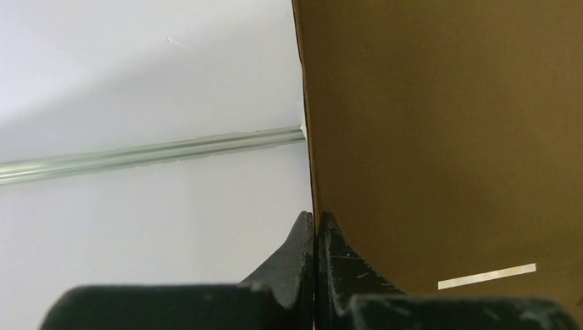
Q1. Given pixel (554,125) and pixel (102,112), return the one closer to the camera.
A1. Pixel (554,125).

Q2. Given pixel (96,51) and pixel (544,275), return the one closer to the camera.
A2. Pixel (544,275).

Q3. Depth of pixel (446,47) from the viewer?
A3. About 196 millimeters.

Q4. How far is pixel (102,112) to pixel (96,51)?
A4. About 132 millimeters.

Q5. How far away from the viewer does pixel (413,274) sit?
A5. About 204 millimeters.

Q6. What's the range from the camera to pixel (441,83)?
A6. About 198 millimeters.

